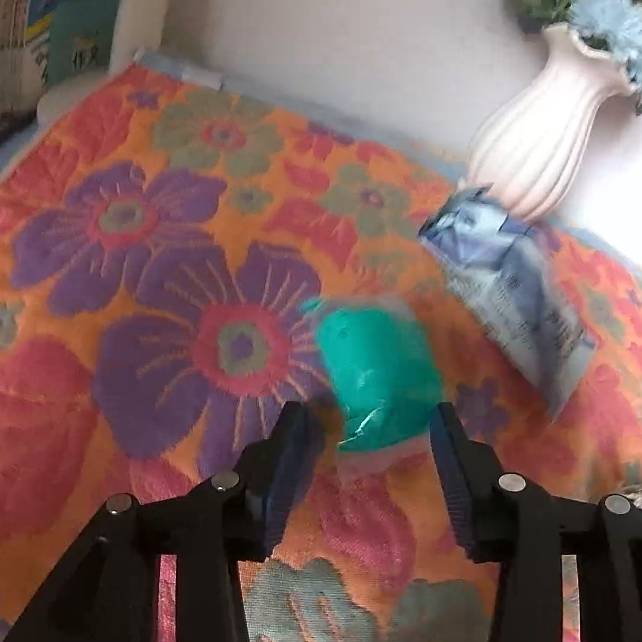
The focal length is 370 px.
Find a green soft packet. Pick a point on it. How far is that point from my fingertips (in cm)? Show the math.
Where the fingertips would meet: at (364, 413), depth ≈ 13.1 cm
Green soft packet: at (379, 374), depth ≈ 11.8 cm
Forward = object depth - fingertip depth = 11.8 - 13.1 = -1.3 cm
Right of the fingertips ≈ 0.5 cm
Down from the fingertips ≈ -1.7 cm
Total distance = √(forward² + right² + down²) = √((-1.3)² + 0.5² + (-1.7)²) = 2.2 cm
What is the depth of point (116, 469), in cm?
8.9
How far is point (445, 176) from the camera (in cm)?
29.9
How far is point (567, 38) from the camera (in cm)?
16.5
